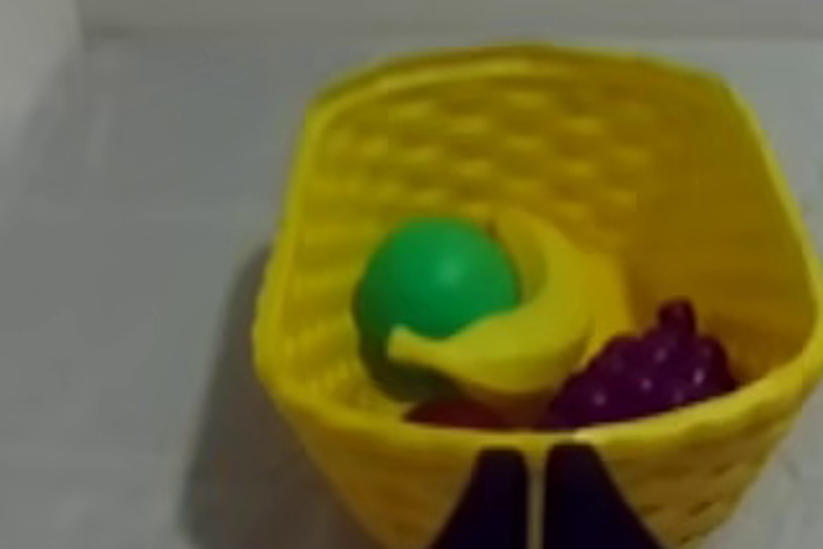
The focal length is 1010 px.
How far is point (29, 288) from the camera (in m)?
0.48
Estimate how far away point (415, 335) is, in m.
0.39
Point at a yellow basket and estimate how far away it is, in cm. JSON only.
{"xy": [420, 141], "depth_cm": 46.1}
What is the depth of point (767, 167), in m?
0.38
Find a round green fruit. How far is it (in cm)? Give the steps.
Location: (430, 283)
Endpoints: (356, 300), (505, 256)
Size in the image = √((505 − 356)² + (300 − 256)²) = 155 px
Real size ≈ 6.4 cm
Distance = focal length × real size ÷ size in the image = 1010 × 6.4 ÷ 155 = 41.7 cm
